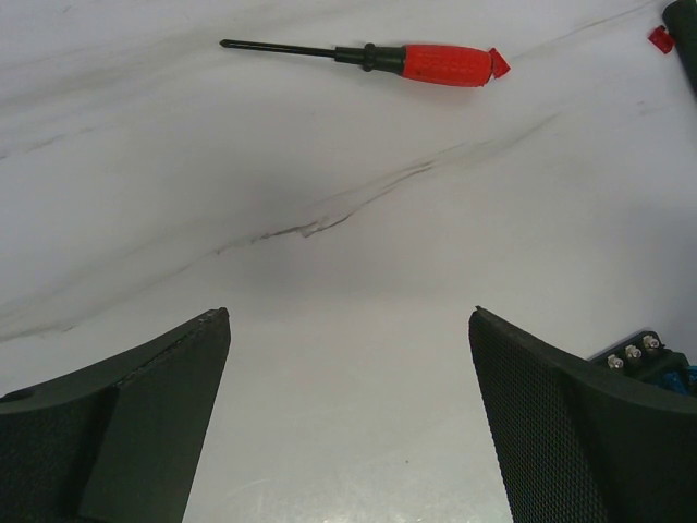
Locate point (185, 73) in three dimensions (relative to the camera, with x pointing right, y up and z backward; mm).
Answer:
(-95, 110, -246)

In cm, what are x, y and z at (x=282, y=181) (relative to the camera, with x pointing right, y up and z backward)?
(-3.8, 4.7, -24.7)

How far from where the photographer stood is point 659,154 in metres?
0.303

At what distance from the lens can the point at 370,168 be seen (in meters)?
0.259

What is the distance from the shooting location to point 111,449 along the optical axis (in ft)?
0.264

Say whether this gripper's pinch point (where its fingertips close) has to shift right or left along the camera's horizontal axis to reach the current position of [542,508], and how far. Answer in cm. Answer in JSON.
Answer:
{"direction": "right", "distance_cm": 4.9}

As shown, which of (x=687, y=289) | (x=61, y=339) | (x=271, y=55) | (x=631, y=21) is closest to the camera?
(x=61, y=339)

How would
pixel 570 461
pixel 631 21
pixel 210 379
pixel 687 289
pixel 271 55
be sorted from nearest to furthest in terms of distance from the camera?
pixel 570 461
pixel 210 379
pixel 271 55
pixel 687 289
pixel 631 21

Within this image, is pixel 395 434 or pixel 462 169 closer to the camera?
pixel 395 434

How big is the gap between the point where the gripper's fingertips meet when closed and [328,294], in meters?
0.093

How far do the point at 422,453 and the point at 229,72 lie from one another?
247 millimetres

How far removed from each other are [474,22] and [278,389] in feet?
0.887

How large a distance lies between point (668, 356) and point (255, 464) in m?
0.250

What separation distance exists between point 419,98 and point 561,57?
116 mm

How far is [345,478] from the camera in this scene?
9.03 inches

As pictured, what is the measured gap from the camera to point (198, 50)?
0.249 meters

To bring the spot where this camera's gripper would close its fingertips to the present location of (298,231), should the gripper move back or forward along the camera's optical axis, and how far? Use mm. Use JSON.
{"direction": "forward", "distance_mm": 95}

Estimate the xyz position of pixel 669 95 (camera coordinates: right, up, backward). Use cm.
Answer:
(23.7, 12.4, -31.2)

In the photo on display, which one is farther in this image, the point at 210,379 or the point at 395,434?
the point at 395,434

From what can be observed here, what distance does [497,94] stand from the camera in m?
0.284

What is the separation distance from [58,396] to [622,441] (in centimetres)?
9.3

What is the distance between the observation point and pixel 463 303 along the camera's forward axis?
0.257 metres

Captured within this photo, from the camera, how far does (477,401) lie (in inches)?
9.84

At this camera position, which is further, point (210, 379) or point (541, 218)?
point (541, 218)

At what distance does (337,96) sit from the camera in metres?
0.261

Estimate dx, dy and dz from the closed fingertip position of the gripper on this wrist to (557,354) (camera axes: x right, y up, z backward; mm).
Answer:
(55, -4, 50)

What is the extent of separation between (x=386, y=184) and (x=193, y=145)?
0.114 metres
